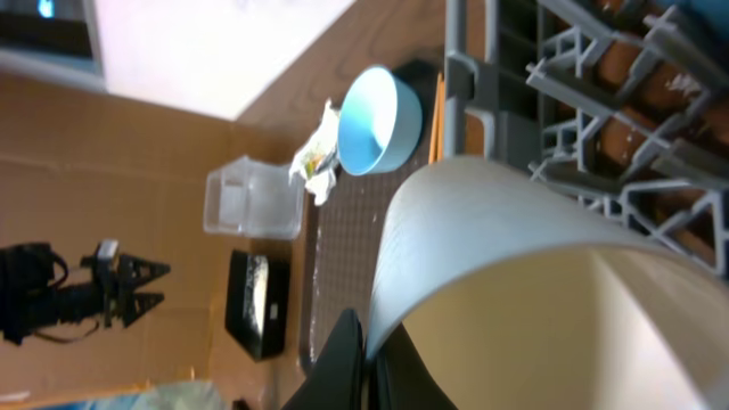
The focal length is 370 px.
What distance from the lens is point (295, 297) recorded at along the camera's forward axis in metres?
0.632

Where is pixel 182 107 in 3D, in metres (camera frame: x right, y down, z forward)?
(-0.543, -0.291, 1.120)

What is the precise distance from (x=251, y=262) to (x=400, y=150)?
586 mm

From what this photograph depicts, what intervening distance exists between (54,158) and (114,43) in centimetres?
40.0

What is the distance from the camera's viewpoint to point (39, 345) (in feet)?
3.029

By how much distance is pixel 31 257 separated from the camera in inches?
20.98

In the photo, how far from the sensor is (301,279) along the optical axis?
0.622m

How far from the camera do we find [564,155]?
0.247 metres

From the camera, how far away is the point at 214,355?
1.073m

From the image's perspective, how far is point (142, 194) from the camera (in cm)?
105.5

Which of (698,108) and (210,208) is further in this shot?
(210,208)

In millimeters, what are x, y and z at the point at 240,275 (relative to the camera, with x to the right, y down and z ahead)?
(-282, 169, 866)

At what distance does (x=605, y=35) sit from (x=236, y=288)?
82.7 centimetres

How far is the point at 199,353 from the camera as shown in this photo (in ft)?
3.669

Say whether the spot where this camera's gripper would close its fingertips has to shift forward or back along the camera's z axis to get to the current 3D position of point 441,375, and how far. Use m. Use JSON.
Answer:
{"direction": "forward", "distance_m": 0.021}

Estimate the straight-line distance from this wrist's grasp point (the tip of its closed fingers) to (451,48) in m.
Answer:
0.200

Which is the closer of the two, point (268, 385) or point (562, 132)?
point (562, 132)

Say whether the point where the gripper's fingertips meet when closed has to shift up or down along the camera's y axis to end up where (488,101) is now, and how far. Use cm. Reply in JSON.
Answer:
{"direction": "up", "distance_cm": 10.1}

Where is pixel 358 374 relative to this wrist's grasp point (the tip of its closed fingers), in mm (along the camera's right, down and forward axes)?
(0, -5, -31)

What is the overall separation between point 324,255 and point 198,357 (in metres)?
0.812

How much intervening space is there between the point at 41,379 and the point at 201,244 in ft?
1.620

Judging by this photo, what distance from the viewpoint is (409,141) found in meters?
0.385

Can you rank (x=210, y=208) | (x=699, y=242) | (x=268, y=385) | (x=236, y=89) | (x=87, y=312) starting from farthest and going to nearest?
(x=236, y=89)
(x=210, y=208)
(x=268, y=385)
(x=87, y=312)
(x=699, y=242)

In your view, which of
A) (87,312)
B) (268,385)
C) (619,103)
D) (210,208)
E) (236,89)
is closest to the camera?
(619,103)

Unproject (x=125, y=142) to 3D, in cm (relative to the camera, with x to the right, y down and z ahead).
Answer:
(-66.9, -17.2, 104.3)

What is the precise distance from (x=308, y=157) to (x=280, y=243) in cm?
24.5
